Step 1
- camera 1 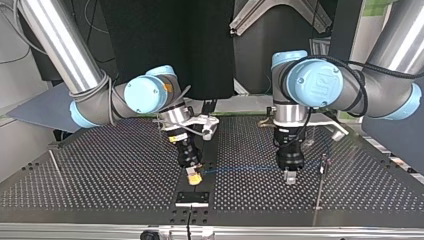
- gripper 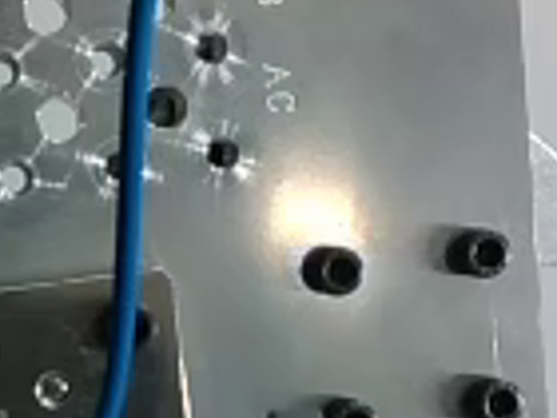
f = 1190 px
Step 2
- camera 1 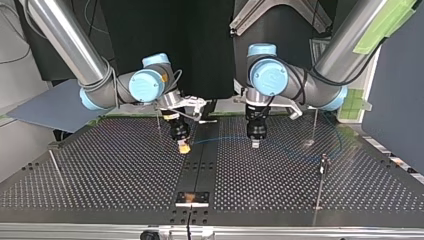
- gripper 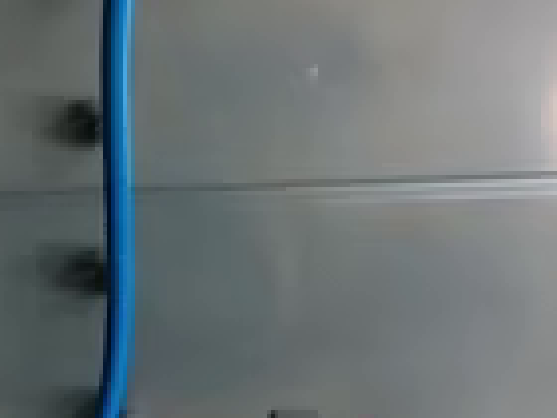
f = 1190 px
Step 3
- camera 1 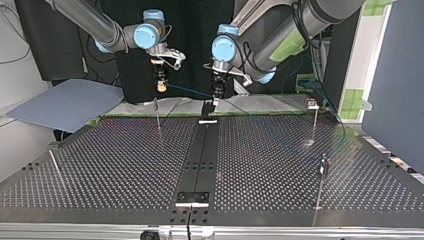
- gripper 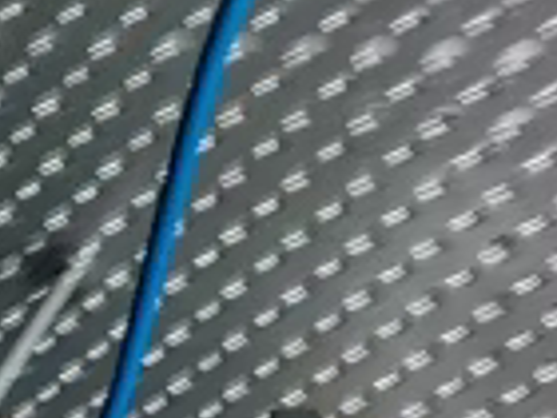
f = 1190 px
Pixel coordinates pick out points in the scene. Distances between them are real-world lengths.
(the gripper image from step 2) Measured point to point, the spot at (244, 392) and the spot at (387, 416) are 1.2 inches apart.
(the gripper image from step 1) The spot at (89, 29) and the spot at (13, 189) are 1.3 inches apart.
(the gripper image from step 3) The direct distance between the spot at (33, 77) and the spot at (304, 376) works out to 5.3 inches.
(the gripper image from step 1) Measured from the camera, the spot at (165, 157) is 9.0 inches away.
